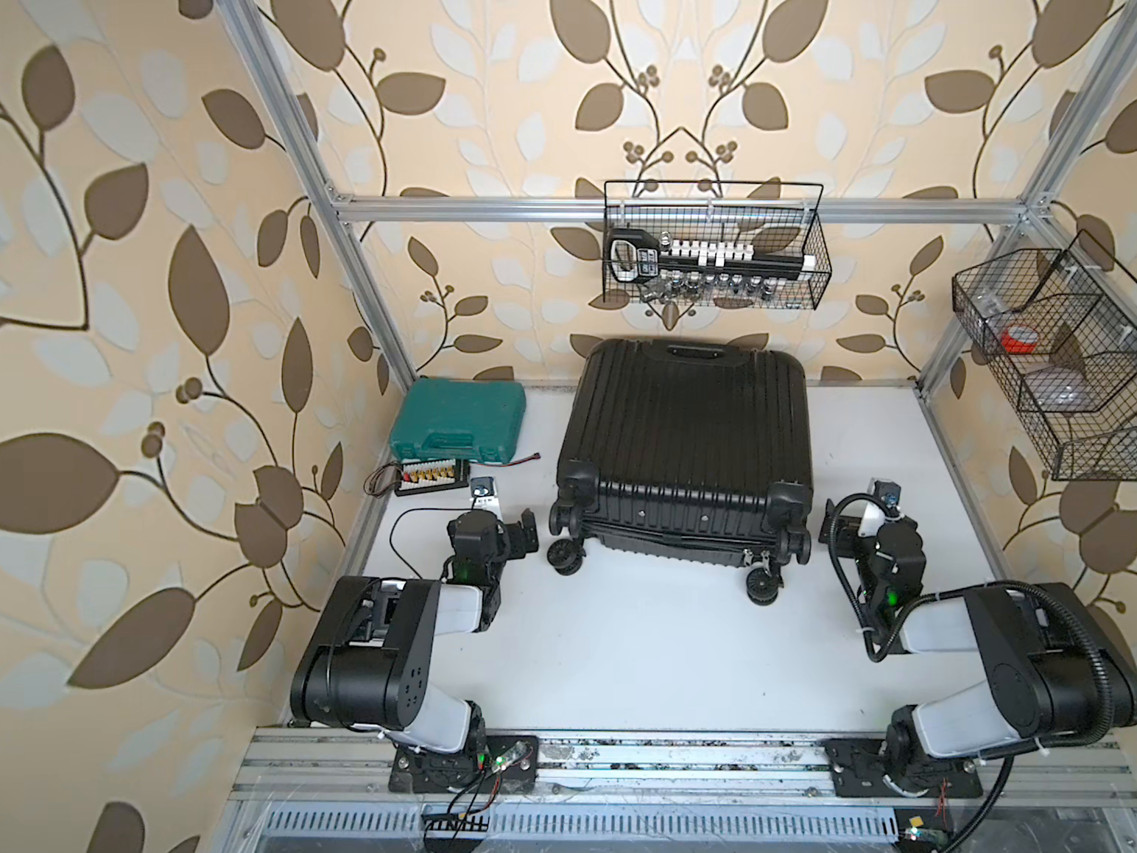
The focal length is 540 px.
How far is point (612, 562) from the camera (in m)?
0.958
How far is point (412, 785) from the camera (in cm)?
73.6
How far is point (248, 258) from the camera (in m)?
0.772
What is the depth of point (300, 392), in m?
0.909
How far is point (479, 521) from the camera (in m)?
0.754
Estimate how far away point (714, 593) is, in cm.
91.8
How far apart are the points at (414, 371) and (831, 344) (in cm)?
94.6
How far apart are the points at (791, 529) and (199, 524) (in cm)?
78.1
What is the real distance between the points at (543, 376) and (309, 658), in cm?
87.5
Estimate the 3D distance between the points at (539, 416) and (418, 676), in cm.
78.5
